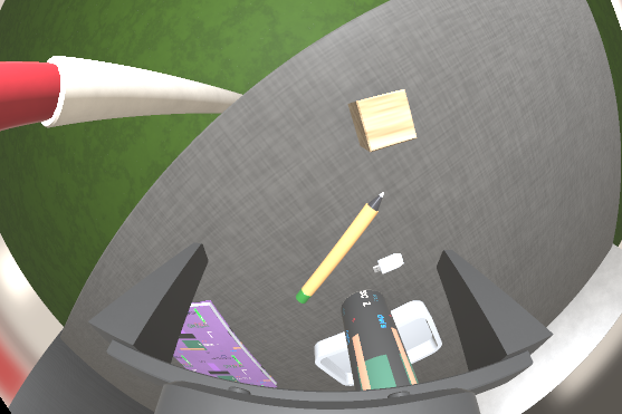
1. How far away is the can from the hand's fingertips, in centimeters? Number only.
13.3
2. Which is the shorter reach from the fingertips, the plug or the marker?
marker
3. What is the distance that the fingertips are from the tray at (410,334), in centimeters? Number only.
27.6
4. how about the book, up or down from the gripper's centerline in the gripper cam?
down
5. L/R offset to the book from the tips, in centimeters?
left: 15.0
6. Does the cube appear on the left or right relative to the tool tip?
right
